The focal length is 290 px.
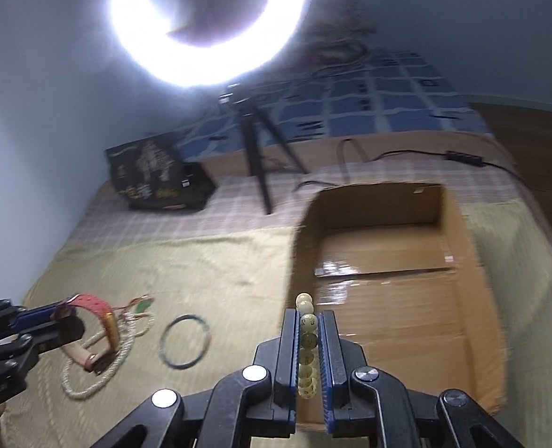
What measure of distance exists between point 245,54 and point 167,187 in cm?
27.2

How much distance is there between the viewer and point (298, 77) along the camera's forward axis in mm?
1060

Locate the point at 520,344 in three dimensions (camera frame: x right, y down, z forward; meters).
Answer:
(0.239, 0.117, 0.189)

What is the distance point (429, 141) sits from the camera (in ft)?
1.60

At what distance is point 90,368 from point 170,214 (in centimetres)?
40.1

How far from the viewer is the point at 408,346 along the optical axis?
23.6 cm

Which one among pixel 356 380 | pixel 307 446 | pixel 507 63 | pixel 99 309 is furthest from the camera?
pixel 507 63

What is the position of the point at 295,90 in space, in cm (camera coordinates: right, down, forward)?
(6.1, -48.6, 96.8)

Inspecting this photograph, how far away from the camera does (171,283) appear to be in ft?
1.30

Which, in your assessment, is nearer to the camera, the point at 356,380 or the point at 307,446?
the point at 356,380

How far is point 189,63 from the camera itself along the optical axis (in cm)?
35.9

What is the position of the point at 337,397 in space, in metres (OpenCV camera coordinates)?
(0.016, 0.048, 0.069)

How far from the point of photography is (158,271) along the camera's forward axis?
421mm

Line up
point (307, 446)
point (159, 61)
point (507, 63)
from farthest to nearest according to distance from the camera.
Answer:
1. point (507, 63)
2. point (159, 61)
3. point (307, 446)

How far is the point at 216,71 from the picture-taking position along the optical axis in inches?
14.37

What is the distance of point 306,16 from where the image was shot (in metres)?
0.86

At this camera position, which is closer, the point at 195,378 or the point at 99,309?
the point at 99,309

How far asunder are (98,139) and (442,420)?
928mm

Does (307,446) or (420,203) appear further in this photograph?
(420,203)

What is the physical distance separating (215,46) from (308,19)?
2.476 ft

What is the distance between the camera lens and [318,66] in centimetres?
101.2

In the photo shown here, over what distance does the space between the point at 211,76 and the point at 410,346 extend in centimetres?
41.7

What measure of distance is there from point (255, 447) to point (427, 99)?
2.849 feet
